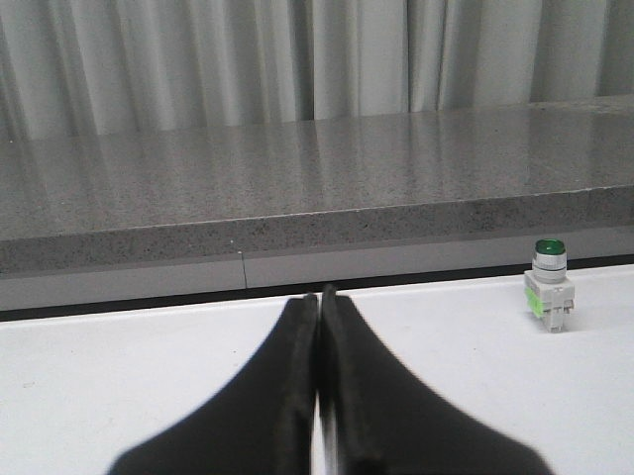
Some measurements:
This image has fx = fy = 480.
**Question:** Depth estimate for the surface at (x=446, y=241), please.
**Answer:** 535mm

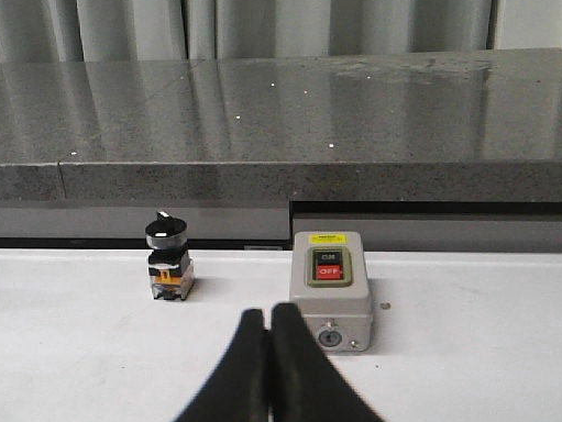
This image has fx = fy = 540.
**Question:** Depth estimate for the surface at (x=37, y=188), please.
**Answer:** 524mm

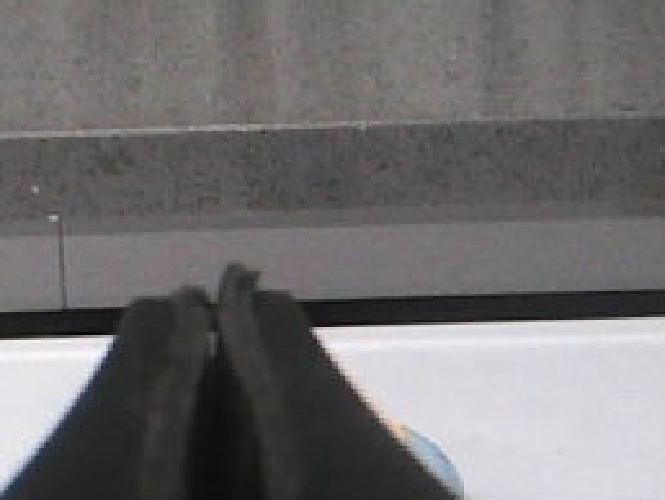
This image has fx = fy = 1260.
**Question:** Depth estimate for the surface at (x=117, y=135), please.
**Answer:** 510mm

